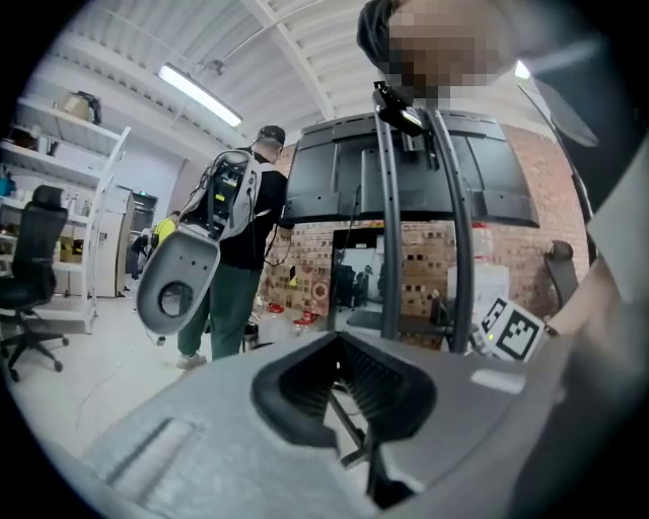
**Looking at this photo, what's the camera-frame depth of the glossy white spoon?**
Not in this picture.

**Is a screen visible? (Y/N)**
Y.

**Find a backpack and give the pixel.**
237,223

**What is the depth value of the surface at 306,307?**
Approximately 87.3 centimeters.

